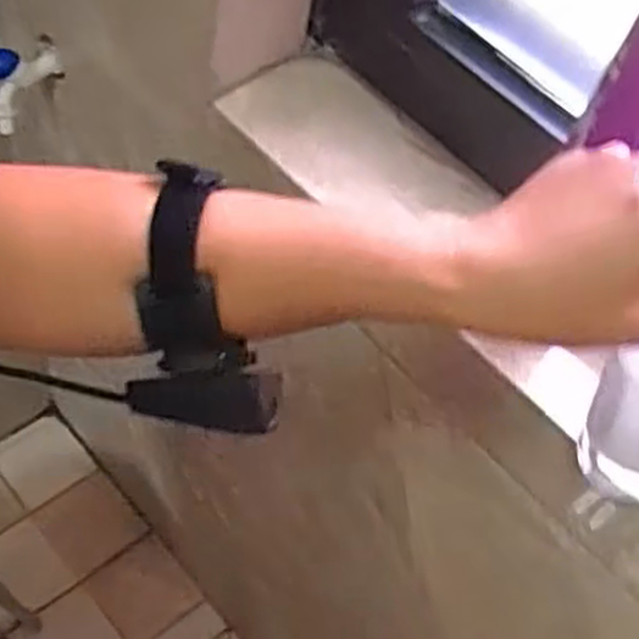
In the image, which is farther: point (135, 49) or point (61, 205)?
point (135, 49)

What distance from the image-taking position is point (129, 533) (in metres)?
1.474

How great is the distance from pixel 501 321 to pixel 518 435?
271mm

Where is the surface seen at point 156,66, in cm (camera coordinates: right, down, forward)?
(-14.6, -22.2, 82.3)

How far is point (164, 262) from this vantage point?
38.9 centimetres

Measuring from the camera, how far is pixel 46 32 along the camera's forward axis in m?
0.878

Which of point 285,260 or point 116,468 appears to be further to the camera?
point 116,468

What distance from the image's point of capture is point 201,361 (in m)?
0.420

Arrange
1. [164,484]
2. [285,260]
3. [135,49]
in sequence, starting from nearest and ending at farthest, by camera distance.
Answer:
[285,260]
[135,49]
[164,484]

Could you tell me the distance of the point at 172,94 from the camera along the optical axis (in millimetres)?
835

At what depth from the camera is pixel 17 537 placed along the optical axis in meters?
1.437

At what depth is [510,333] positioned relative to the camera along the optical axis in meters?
0.383

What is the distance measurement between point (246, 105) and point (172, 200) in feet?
1.148

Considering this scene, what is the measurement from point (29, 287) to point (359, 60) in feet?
1.442

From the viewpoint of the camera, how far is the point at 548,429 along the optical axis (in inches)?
24.06

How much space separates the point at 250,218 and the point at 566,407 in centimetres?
39.4

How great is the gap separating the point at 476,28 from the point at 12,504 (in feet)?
3.648

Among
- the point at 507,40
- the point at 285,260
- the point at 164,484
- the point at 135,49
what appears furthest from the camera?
the point at 164,484

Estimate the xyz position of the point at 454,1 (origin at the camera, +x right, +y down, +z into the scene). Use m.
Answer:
(0.095, -0.227, 0.699)

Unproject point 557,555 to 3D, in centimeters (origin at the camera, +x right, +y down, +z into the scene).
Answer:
(17.0, 17.0, 66.2)

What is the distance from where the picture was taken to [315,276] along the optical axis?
1.284 feet

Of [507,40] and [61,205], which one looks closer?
[61,205]

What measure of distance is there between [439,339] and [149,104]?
0.392 m
